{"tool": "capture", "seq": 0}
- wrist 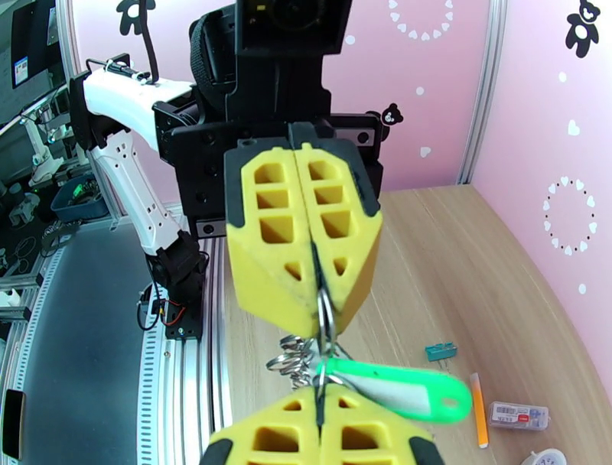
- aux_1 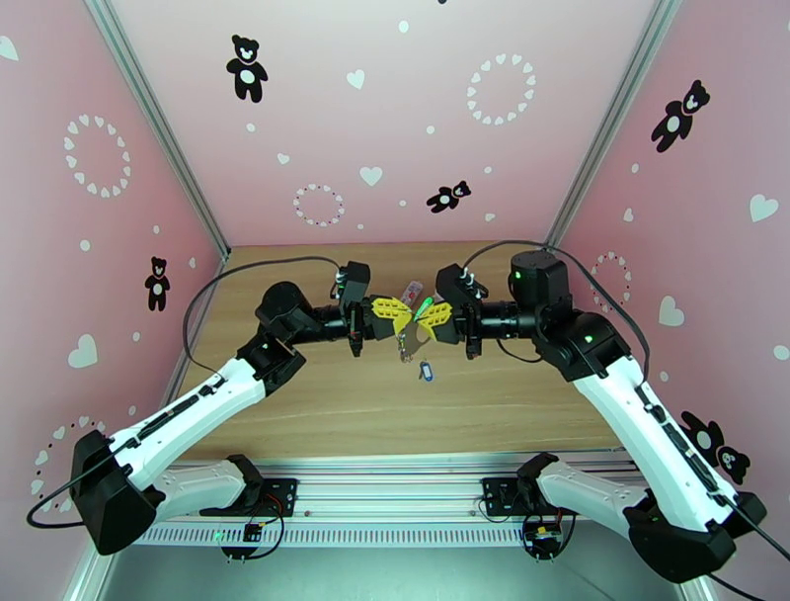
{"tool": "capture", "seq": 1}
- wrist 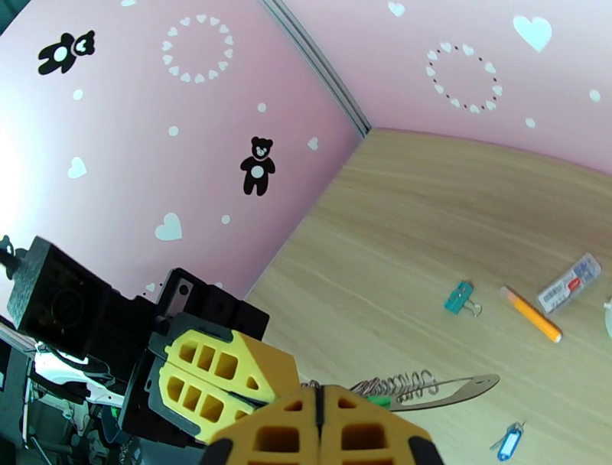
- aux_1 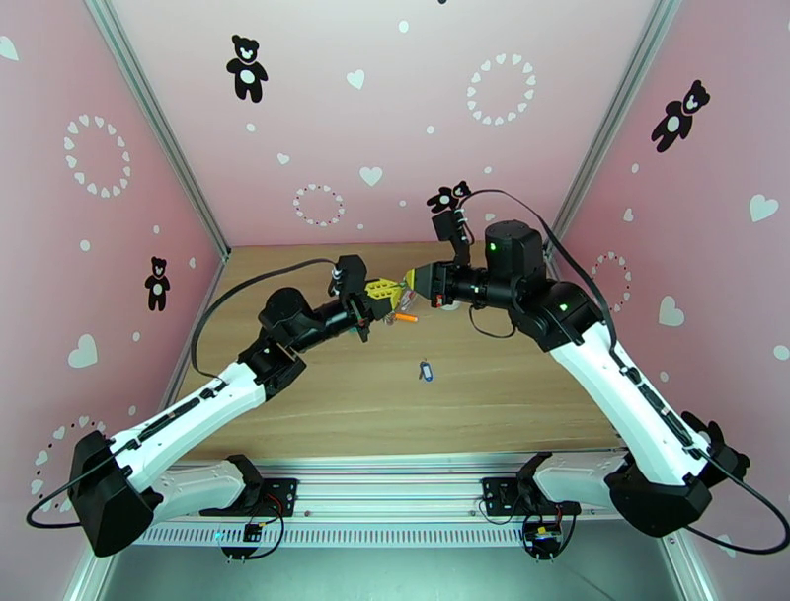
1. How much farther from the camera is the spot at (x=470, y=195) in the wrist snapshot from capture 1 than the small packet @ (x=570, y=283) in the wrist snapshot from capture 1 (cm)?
22.1cm
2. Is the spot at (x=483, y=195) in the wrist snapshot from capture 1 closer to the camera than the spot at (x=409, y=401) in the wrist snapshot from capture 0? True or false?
False
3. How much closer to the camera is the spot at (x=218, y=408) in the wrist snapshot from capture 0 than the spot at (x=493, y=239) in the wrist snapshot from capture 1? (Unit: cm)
7.4cm
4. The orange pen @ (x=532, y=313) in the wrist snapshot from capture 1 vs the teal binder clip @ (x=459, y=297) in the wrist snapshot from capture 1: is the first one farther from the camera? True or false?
False
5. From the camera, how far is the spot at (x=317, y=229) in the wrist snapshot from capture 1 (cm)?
77.6cm
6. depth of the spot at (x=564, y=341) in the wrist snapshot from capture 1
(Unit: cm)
33.2cm
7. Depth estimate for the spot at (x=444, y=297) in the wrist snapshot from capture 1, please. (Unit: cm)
49.9cm
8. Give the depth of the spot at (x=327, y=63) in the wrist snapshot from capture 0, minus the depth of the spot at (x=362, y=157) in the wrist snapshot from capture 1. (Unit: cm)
-18.2cm
